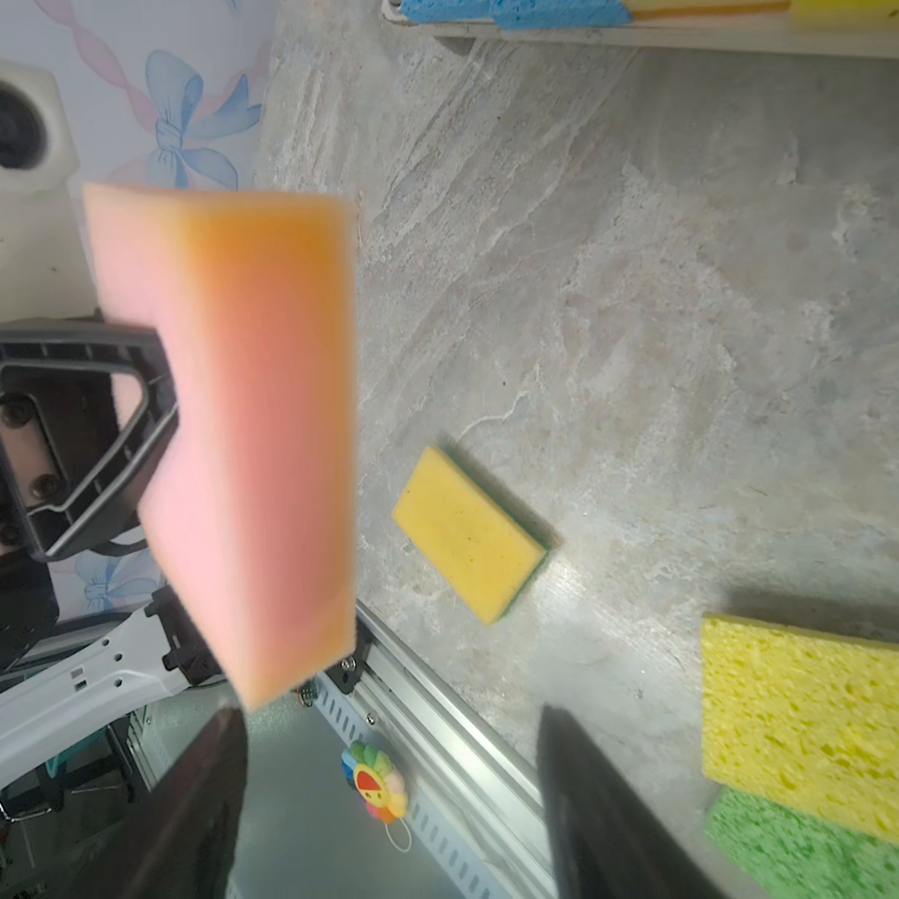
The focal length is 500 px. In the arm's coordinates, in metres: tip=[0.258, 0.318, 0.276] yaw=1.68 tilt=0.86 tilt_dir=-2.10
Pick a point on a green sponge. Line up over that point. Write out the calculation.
Green sponge: at (801, 852)
Going straight down, the gripper lands at: (699, 544)
Gap right in the picture ≈ 0.045 m
Gap up in the picture ≈ -0.135 m
Picture right, in the arm's axes = (cos(yaw), sin(yaw)) = (cos(1.68), sin(1.68)) = (-0.109, 0.994)
Picture up, in the arm's axes = (-sin(yaw), cos(yaw)) = (-0.994, -0.109)
Move = gap right × picture right + gap up × picture up = 0.045 × (-0.109, 0.994) + (-0.135) × (-0.994, -0.109) = (0.129, 0.059) m
Goal = tip + move = (0.258, 0.318) + (0.129, 0.059) = (0.387, 0.377) m
Distance to move = √(0.129² + 0.059²) = 0.142 m
Already lined up (within 0.02 m)? 0.142 ≥ 0.02, so no
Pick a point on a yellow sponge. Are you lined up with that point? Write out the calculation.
Yellow sponge: at (891, 747)
Going straight down, the gripper lands at: (699, 544)
Gap right in the picture ≈ 0.076 m
Gap up in the picture ≈ -0.067 m
Picture right, in the arm's axes = (cos(yaw), sin(yaw)) = (cos(1.68), sin(1.68)) = (-0.109, 0.994)
Picture up, in the arm's axes = (-sin(yaw), cos(yaw)) = (-0.994, -0.109)
Move = gap right × picture right + gap up × picture up = 0.076 × (-0.109, 0.994) + (-0.067) × (-0.994, -0.109) = (0.058, 0.083) m
Goal = tip + move = (0.258, 0.318) + (0.058, 0.083) = (0.316, 0.401) m
Distance to move = √(0.058² + 0.083²) = 0.101 m
Lined up (within 0.02 m)? 0.101 ≥ 0.02, so no
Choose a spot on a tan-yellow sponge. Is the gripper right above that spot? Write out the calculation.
Tan-yellow sponge: at (467, 533)
Going straight down, the gripper lands at: (699, 544)
Gap right in the picture ≈ -0.145 m
Gap up in the picture ≈ -0.006 m, ignoring height (the point only appears above the landing spot because of the viewpoint)
Picture right, in the arm's axes = (cos(yaw), sin(yaw)) = (cos(1.68), sin(1.68)) = (-0.109, 0.994)
Picture up, in the arm's axes = (-sin(yaw), cos(yaw)) = (-0.994, -0.109)
Move = gap right × picture right + gap up × picture up = -0.145 × (-0.109, 0.994) + (-0.006) × (-0.994, -0.109) = (0.022, -0.143) m
Goal = tip + move = (0.258, 0.318) + (0.022, -0.143) = (0.280, 0.175) m
Distance to move = √(0.022² + (-0.143)²) = 0.145 m
Lined up (within 0.02 m)? 0.145 ≥ 0.02, so no
